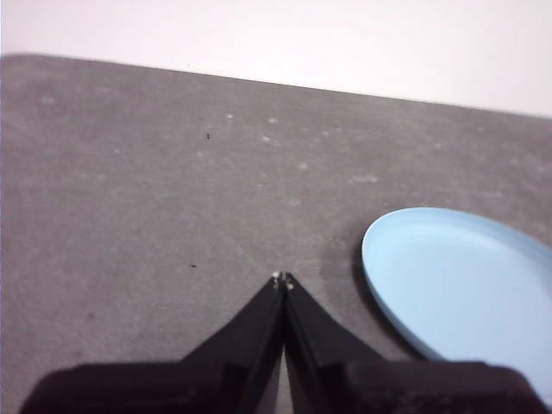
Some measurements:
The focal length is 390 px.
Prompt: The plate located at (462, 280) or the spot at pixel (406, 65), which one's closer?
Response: The plate located at (462, 280).

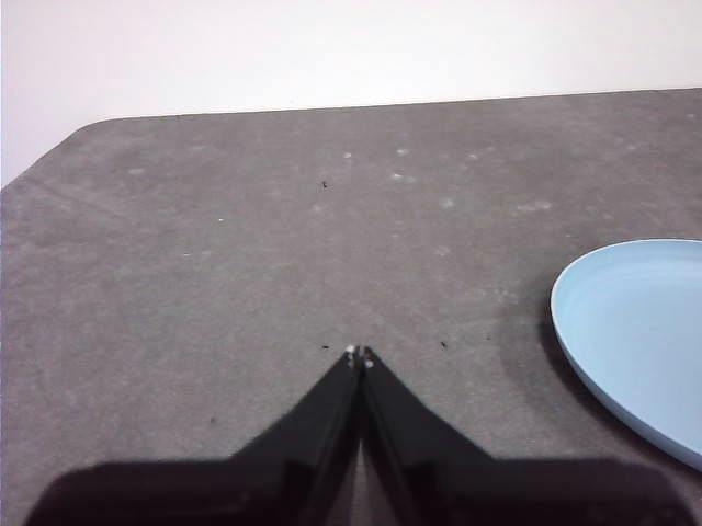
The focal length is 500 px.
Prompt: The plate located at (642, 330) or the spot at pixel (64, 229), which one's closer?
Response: The plate located at (642, 330).

